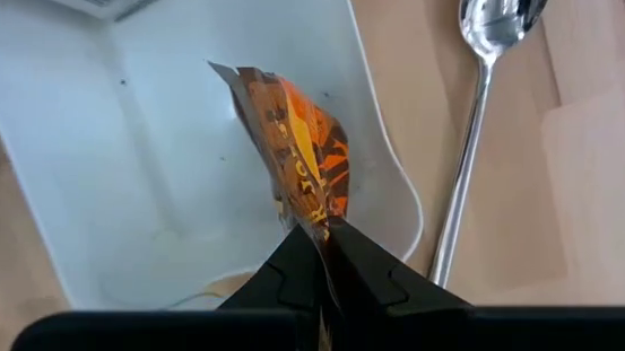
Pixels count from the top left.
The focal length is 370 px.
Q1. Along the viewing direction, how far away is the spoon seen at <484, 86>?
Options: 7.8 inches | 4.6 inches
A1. 7.8 inches

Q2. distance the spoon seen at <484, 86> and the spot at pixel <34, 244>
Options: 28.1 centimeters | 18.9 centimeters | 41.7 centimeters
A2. 28.1 centimeters

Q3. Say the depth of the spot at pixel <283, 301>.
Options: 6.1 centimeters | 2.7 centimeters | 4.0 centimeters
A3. 6.1 centimeters

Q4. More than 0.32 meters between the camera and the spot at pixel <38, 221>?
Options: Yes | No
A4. No

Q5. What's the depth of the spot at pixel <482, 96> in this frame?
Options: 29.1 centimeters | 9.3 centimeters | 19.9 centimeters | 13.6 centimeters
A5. 19.9 centimeters

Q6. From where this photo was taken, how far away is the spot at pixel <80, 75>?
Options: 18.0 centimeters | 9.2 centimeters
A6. 18.0 centimeters

